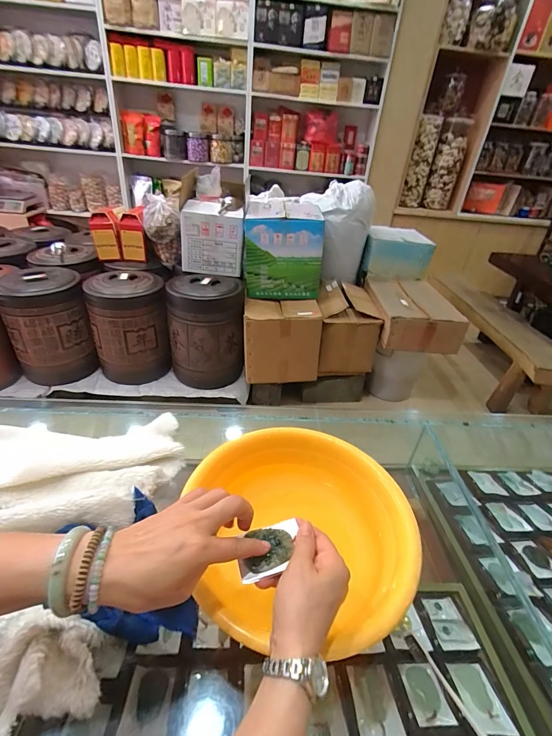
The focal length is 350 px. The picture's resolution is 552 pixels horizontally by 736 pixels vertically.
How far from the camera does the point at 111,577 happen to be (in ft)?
0.93

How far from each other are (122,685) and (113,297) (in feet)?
5.04

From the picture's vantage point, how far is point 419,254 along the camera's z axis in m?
2.19

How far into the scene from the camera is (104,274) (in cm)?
183.3

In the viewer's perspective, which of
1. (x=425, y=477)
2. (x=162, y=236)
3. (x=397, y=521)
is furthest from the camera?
(x=162, y=236)

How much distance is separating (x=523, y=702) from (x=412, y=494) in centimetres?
33.4

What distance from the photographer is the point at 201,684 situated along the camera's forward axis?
1.472 feet

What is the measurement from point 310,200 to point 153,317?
115.1 centimetres

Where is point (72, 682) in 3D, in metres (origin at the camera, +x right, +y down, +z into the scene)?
(-0.202, 0.312, 0.353)

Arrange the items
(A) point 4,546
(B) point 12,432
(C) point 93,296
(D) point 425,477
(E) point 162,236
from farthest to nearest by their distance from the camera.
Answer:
(E) point 162,236
(C) point 93,296
(D) point 425,477
(B) point 12,432
(A) point 4,546

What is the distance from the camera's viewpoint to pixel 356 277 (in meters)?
2.26

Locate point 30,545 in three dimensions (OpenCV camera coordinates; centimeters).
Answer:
(-20.1, 14.5, 29.0)

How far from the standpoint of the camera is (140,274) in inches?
73.19

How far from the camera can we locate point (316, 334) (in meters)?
1.76

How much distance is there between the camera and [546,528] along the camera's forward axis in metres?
0.66

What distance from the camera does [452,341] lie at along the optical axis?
179.6 centimetres

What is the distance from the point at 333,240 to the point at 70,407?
1.69m

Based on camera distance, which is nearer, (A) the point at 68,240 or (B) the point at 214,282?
(B) the point at 214,282

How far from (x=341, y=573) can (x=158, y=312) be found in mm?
1640

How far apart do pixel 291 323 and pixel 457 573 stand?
1.28 meters

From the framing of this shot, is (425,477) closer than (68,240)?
Yes

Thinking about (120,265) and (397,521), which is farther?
(120,265)

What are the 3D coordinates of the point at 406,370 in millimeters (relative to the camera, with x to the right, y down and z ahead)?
(800, 15, 2175)
